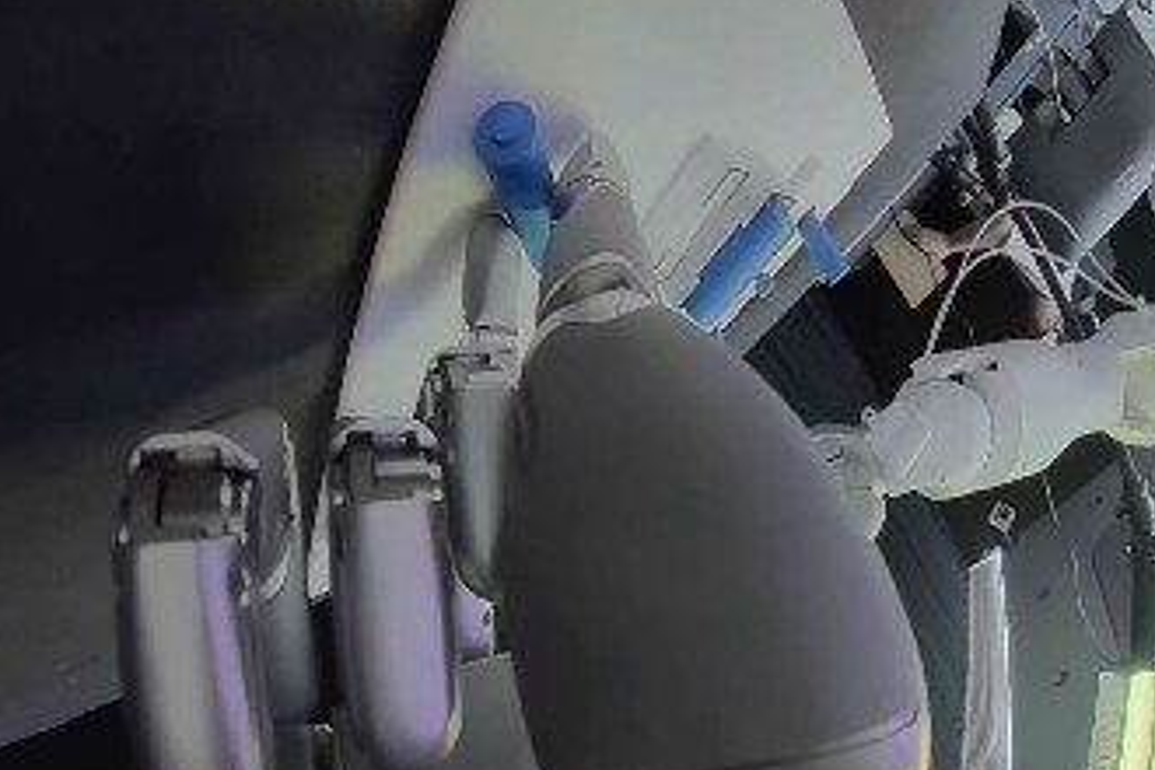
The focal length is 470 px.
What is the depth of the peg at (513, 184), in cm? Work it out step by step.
Real span ≈ 1.5 cm
Edges: (491, 190), (552, 175)
Span in pixels = √((552 - 491)² + (190 - 175)²) = 63 px
Distance = focal length × real span / span in pixels = 470 × 1.5 / 63 = 11.2 cm
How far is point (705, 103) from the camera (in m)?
0.147
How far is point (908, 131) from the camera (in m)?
0.360
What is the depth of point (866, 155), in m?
0.313
